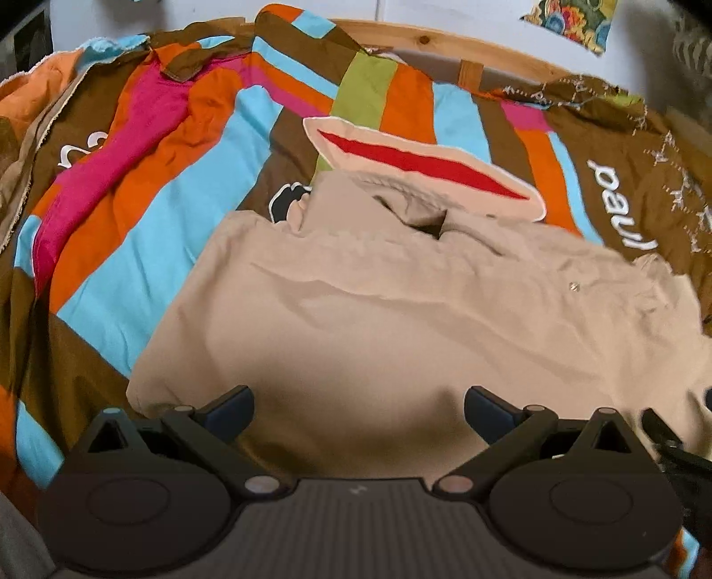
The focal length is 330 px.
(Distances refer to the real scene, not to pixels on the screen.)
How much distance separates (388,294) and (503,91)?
1.987 ft

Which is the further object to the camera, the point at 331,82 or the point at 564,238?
the point at 331,82

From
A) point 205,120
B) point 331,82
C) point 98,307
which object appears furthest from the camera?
point 331,82

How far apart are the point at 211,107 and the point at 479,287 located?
33.6cm

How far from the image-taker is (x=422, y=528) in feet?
0.157

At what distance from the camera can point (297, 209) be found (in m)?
0.307

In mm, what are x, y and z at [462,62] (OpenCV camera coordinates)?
(211, -506, 512)

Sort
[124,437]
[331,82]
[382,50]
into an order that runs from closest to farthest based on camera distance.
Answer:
[124,437] < [331,82] < [382,50]

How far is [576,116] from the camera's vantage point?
1.585 feet

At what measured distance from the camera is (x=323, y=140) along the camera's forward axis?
382 millimetres

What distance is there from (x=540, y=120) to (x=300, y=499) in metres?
0.699

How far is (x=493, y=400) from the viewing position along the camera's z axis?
0.117m

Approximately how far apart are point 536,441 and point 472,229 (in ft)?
0.699

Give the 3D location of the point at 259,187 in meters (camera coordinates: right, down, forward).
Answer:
(-0.100, -0.123, 0.305)

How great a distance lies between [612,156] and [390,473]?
0.652 meters

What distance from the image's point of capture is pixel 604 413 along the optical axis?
7.9 centimetres

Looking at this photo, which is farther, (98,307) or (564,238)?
(564,238)

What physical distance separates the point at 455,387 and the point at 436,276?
0.088 m

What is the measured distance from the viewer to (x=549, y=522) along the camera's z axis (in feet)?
0.141

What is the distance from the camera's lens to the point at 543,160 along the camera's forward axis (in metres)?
0.437

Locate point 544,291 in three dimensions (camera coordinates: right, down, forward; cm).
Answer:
(15.2, -1.5, 24.1)

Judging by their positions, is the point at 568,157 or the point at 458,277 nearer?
the point at 458,277

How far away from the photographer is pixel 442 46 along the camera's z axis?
493 mm
